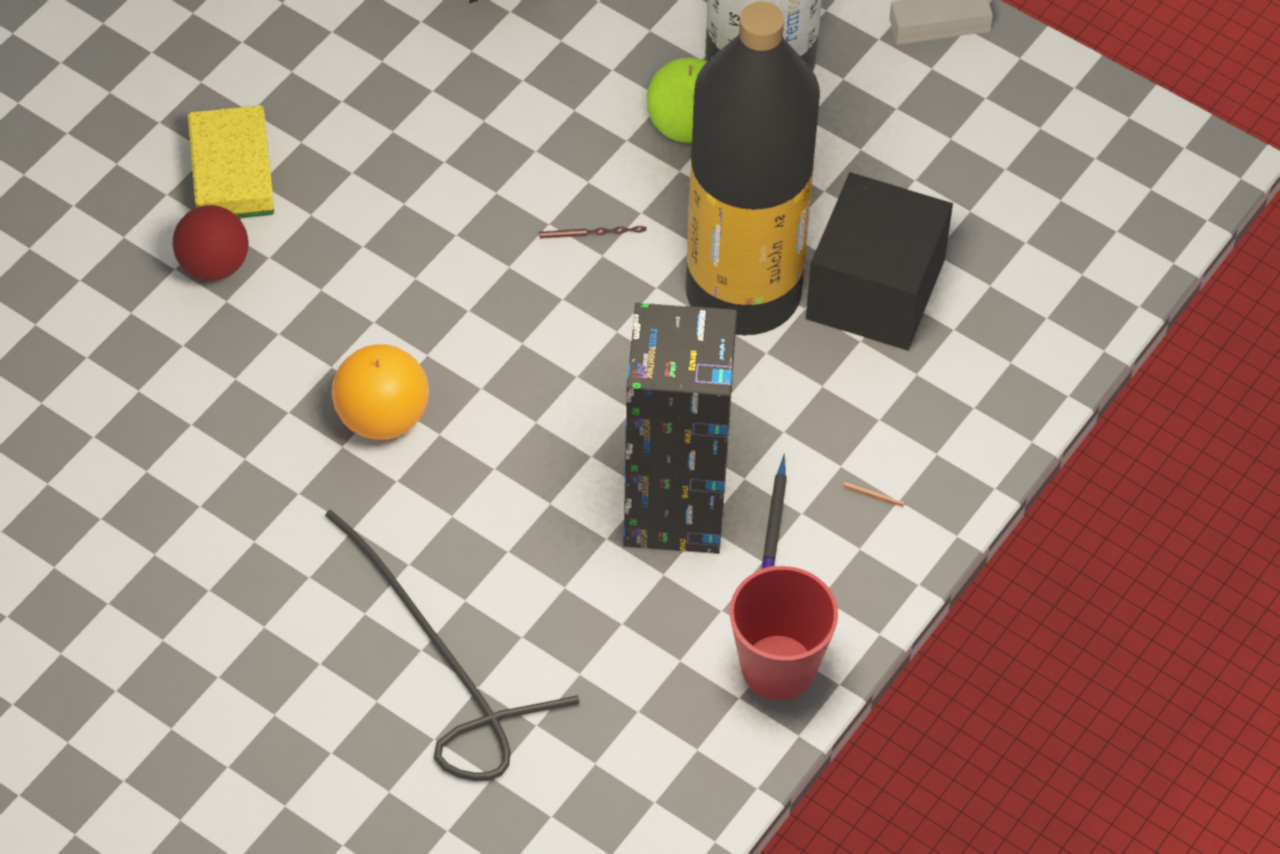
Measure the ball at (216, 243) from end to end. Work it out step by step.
True size ≈ 5.6 cm
Edges: (172, 243), (248, 243)
Apparent size = 248 − 172 = 76 px
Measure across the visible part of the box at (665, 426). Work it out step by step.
True size ≈ 7.0 cm
Edges: (626, 424), (728, 431)
Apparent size = √((728 − 626)² + (431 − 424)²) = 102 px
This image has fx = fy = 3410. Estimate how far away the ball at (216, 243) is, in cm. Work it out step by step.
Distance = focal length × true size ÷ apparent size = 3410 × 5.6 ÷ 76 = 251.3 cm
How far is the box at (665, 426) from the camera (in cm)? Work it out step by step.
Distance = focal length × true size ÷ apparent size = 3410 × 7.0 ÷ 102 = 234.0 cm
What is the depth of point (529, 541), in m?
2.442
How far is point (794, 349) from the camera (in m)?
2.538
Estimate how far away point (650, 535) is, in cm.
242.4
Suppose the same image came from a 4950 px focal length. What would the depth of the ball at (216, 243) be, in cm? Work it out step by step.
Distance = focal length × true size ÷ apparent size = 4950 × 5.6 ÷ 76 = 364.7 cm
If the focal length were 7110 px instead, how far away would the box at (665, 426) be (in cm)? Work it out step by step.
Distance = focal length × true size ÷ apparent size = 7110 × 7.0 ÷ 102 = 487.9 cm
